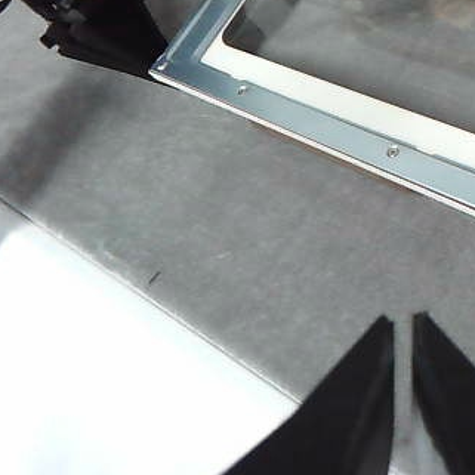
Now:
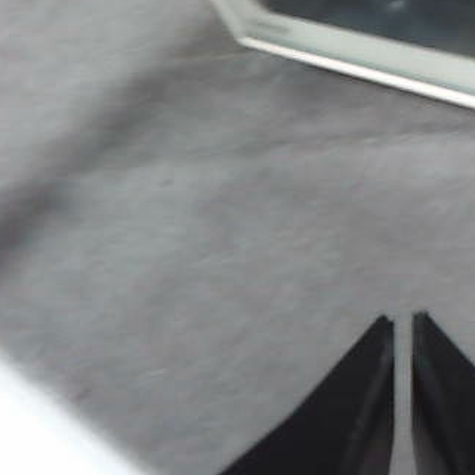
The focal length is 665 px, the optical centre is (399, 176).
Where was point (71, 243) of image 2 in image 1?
[129, 137]
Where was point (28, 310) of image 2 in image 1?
[95, 202]
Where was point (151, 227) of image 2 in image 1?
[203, 117]
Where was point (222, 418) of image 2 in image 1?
[286, 295]
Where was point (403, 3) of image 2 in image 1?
out of view
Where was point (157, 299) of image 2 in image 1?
[215, 187]
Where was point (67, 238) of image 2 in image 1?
[124, 133]
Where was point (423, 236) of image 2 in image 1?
out of view
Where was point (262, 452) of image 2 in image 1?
on the gripper
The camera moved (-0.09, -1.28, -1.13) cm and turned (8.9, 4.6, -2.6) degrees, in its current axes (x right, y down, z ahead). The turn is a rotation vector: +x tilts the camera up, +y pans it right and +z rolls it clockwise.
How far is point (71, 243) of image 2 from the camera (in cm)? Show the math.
Same point in image 1: (129, 137)
Lens distortion: small
Corrected for the turn = (129, 137) rotated by (-8.9, -4.6, 2.6) degrees = (64, 227)
Parallax in y = 227 - 243 = -16 px
Pixels from centre = 227 - 176 = 51 px
Depth = (focal length × move down - pixels from centre × move ahead) / parallax = (665 × (-1.28) - 51 × (-1.13)) / (-16) = (-851.2 - (-57.63)) / (-16) = -793.57 / (-16) = 49.6 cm
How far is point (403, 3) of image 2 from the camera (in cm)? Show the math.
Same point in image 1: out of view, so can't triangulate
Estimated depth ≈ 47.1 cm
